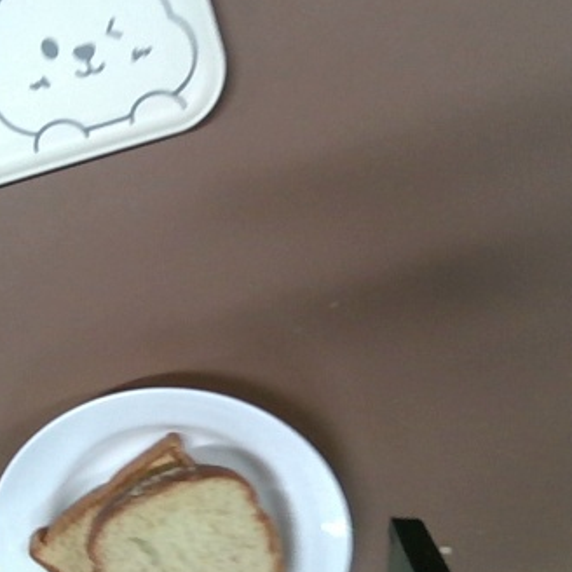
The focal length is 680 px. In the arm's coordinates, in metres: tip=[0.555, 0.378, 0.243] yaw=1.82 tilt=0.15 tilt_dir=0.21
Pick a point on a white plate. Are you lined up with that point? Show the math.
White plate: at (89, 442)
Spot straight below the gripper: (219, 279)
Offset right in the image ≈ -0.079 m
Offset up in the image ≈ -0.094 m
Image right, in the arm's axes = (cos(yaw), sin(yaw)) = (cos(1.82), sin(1.82)) = (-0.247, 0.969)
Image up, in the arm's axes = (-sin(yaw), cos(yaw)) = (-0.969, -0.247)
Move = offset right * image right + offset up * image up = -0.079 * (-0.247, 0.969) + (-0.094) * (-0.969, -0.247) = (0.111, -0.053) m
Goal = tip + move = (0.555, 0.378) + (0.111, -0.053) = (0.666, 0.325) m
Distance to move = sqrt(0.111^2 + (-0.053)^2) = 0.123 m
Lined up (within 0.02 m)? 0.123 >= 0.02, so no
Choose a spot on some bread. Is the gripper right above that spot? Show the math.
Bread: at (183, 548)
Spot straight below the gripper: (219, 279)
Offset right in the image ≈ -0.021 m
Offset up in the image ≈ -0.145 m
Image right, in the arm's axes = (cos(yaw), sin(yaw)) = (cos(1.82), sin(1.82)) = (-0.247, 0.969)
Image up, in the arm's axes = (-sin(yaw), cos(yaw)) = (-0.969, -0.247)
Move = offset right * image right + offset up * image up = -0.021 * (-0.247, 0.969) + (-0.145) * (-0.969, -0.247) = (0.146, 0.015) m
Goal = tip + move = (0.555, 0.378) + (0.146, 0.015) = (0.701, 0.393) m
Distance to move = sqrt(0.146^2 + 0.015^2) = 0.147 m
Lined up (within 0.02 m)? 0.147 >= 0.02, so no
